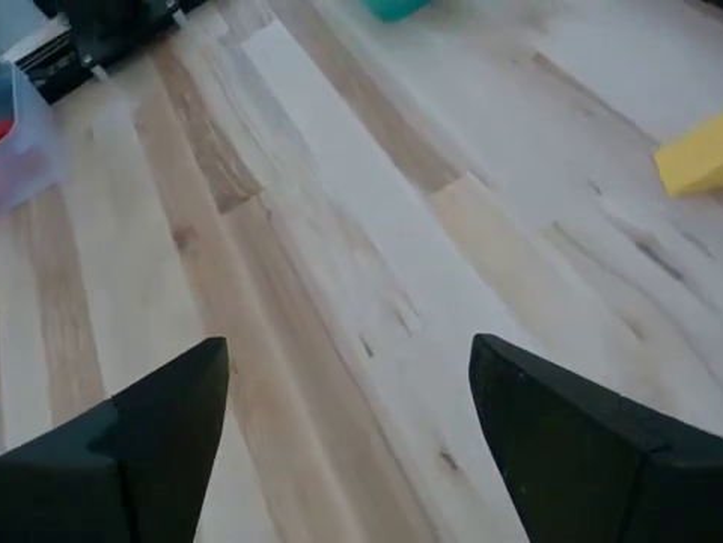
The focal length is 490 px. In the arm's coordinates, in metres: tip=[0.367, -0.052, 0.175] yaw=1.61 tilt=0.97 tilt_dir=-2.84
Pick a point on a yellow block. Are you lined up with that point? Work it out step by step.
Yellow block: at (701, 160)
Going straight down, the gripper lands at: (450, 484)
Error right in the picture ≈ 0.159 m
Error up in the picture ≈ 0.150 m
Picture right, in the arm's axes = (cos(yaw), sin(yaw)) = (cos(1.61), sin(1.61)) = (-0.039, 0.999)
Picture up, in the arm's axes = (-sin(yaw), cos(yaw)) = (-0.999, -0.039)
Move = error right × picture right + error up × picture up = 0.159 × (-0.039, 0.999) + 0.150 × (-0.999, -0.039) = (-0.156, 0.153) m
New position = tip + move = (0.367, -0.052) + (-0.156, 0.153) = (0.211, 0.101) m
Length of the move = √((-0.156)² + 0.153²) = 0.219 m
Lined up (within 0.02 m)? 0.219 ≥ 0.02, so no
